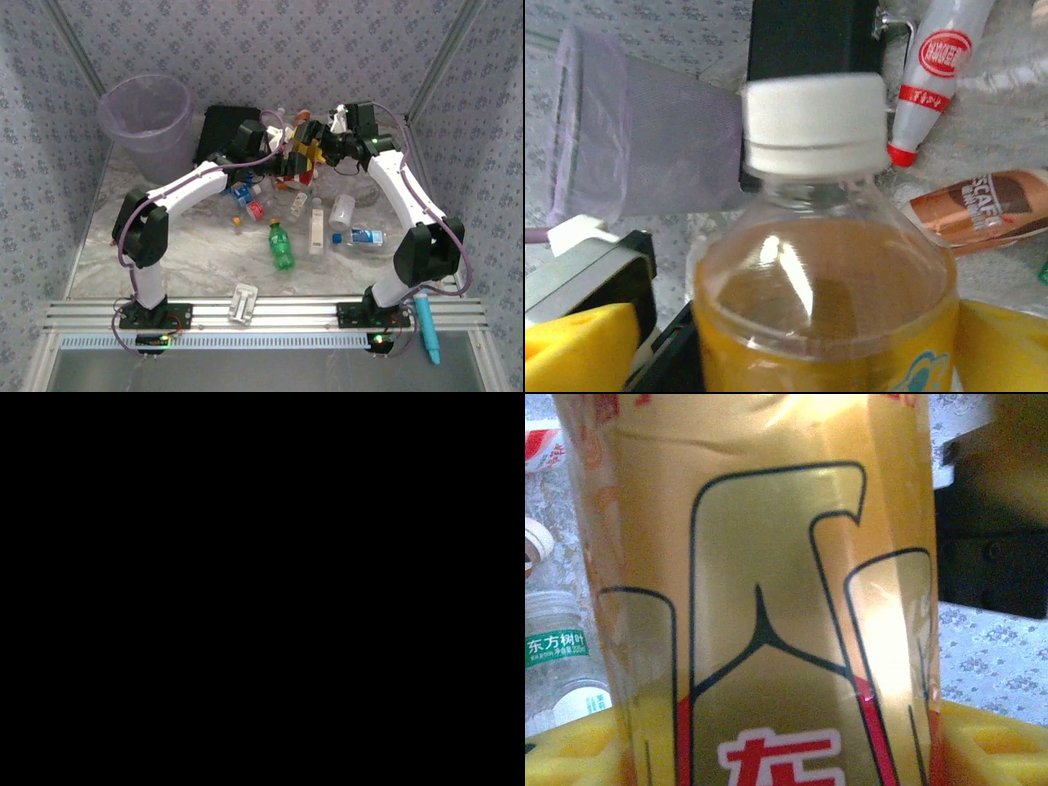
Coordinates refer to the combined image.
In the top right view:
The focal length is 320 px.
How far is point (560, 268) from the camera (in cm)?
10.1
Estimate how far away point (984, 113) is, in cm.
28.4
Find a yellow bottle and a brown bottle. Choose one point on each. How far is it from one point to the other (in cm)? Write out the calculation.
Yellow bottle: at (827, 286), depth ~ 7.4 cm
Brown bottle: at (983, 212), depth ~ 23.0 cm
Gap in the image plane ~ 13.3 cm
Depth gap = 23.0 - 7.4 = 15.6 cm
Distance = sqrt(gap in the image plane**2 + depth gap**2) = sqrt(13.3**2 + 15.6**2) = 20.5 cm
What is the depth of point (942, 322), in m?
0.073
